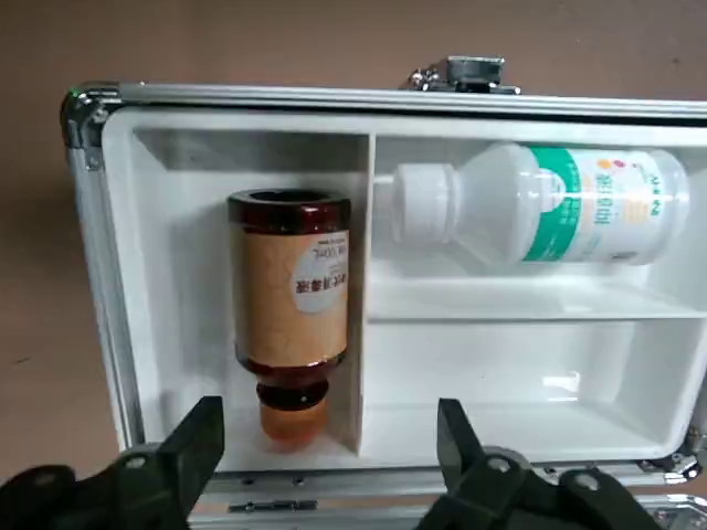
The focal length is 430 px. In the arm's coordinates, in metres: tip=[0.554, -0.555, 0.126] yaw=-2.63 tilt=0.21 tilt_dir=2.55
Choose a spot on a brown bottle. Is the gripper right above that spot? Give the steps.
Brown bottle: at (291, 232)
Spot straight below the gripper: (331, 383)
Gap right in the image ≈ -0.013 m
Gap up in the image ≈ 0.066 m
Image right, in the arm's axes = (cos(yaw), sin(yaw)) = (cos(-2.63), sin(-2.63)) = (-0.872, -0.490)
Image up, in the arm's axes = (-sin(yaw), cos(yaw)) = (0.490, -0.872)
Move = gap right * image right + gap up * image up = -0.013 * (-0.872, -0.490) + 0.066 * (0.490, -0.872) = (0.044, -0.051) m
Target = tip + move = (0.554, -0.555) + (0.044, -0.051) = (0.598, -0.606) m
Distance to move = sqrt(0.044^2 + (-0.051)^2) = 0.067 m
Lined up (within 0.02 m)? 0.067 >= 0.02, so no
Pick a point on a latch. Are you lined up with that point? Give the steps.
Latch: at (457, 72)
Spot straight below the gripper: (331, 383)
Gap right in the image ≈ 0.041 m
Gap up in the image ≈ 0.114 m
Image right, in the arm's axes = (cos(yaw), sin(yaw)) = (cos(-2.63), sin(-2.63)) = (-0.872, -0.490)
Image up, in the arm's axes = (-sin(yaw), cos(yaw)) = (0.490, -0.872)
Move = gap right * image right + gap up * image up = 0.041 * (-0.872, -0.490) + 0.114 * (0.490, -0.872) = (0.020, -0.119) m
Target = tip + move = (0.554, -0.555) + (0.020, -0.119) = (0.574, -0.674) m
Distance to move = sqrt(0.020^2 + (-0.119)^2) = 0.121 m
Lined up (within 0.02 m)? 0.121 >= 0.02, so no
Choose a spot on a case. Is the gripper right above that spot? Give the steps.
Case: at (572, 363)
Spot straight below the gripper: (331, 383)
Gap right in the image ≈ 0.121 m
Gap up in the image ≈ -0.015 m (measured parallel to the ground, though from here the point appears above the landing spot)
Image right, in the arm's axes = (cos(yaw), sin(yaw)) = (cos(-2.63), sin(-2.63)) = (-0.872, -0.490)
Image up, in the arm's axes = (-sin(yaw), cos(yaw)) = (0.490, -0.872)
Move = gap right * image right + gap up * image up = 0.121 * (-0.872, -0.490) + (-0.015) * (0.490, -0.872) = (-0.113, -0.046) m
Target = tip + move = (0.554, -0.555) + (-0.113, -0.046) = (0.441, -0.601) m
Distance to move = sqrt((-0.113)^2 + (-0.046)^2) = 0.122 m
Lined up (within 0.02 m)? 0.122 >= 0.02, so no
